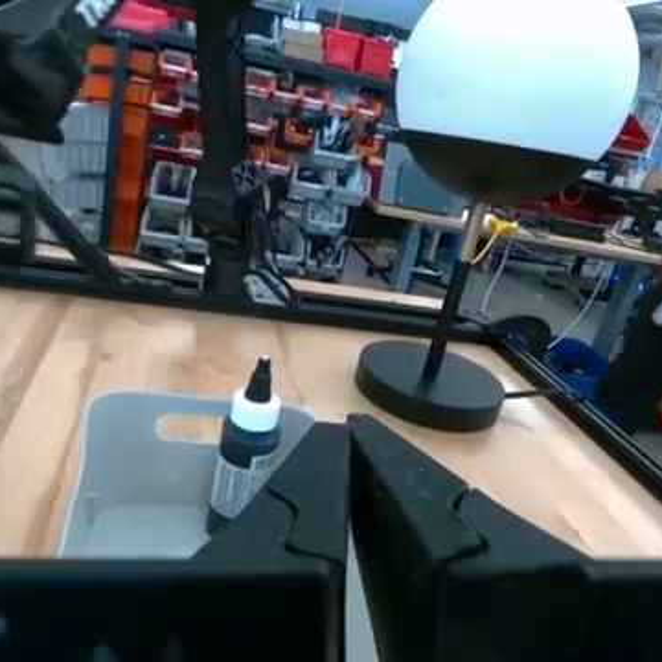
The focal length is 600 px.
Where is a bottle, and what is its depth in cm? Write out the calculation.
Location: (251, 433)
Edge pixels: (219, 442), (277, 452)
Span in pixels = √((277 − 219)² + (452 − 442)²) = 59 px
Actual span ≈ 3.3 cm
Distance from the camera = focal length × actual span / span in pixels = 600 × 3.3 / 59 = 33.6 cm
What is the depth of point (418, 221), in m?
2.516
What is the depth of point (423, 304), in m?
0.886
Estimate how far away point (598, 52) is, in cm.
45.1
